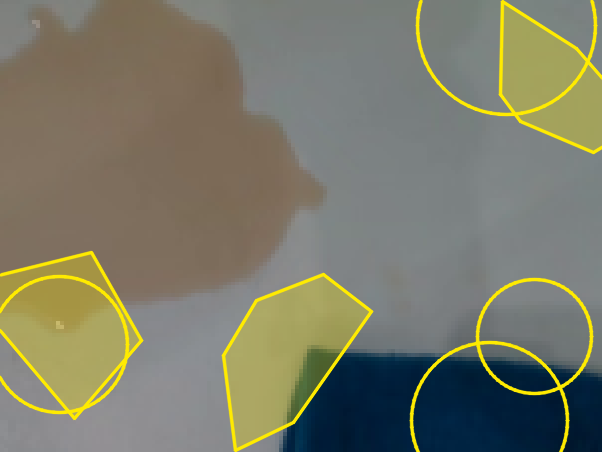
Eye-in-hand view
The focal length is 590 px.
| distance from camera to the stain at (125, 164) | 226 mm |
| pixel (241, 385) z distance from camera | 207 mm |
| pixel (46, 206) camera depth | 220 mm |
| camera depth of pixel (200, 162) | 228 mm |
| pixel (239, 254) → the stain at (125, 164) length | 56 mm |
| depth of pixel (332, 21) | 249 mm |
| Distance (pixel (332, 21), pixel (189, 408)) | 162 mm |
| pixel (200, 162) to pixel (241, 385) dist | 84 mm |
